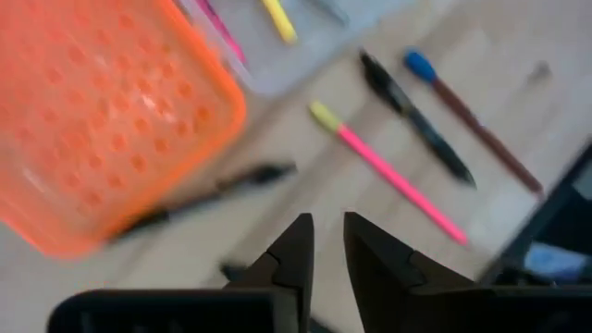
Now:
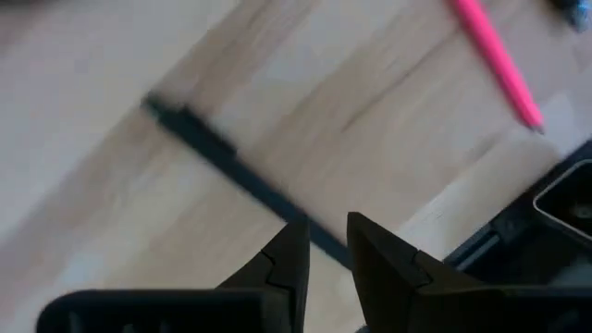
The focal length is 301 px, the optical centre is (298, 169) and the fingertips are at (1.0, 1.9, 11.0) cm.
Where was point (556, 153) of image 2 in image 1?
[489, 254]
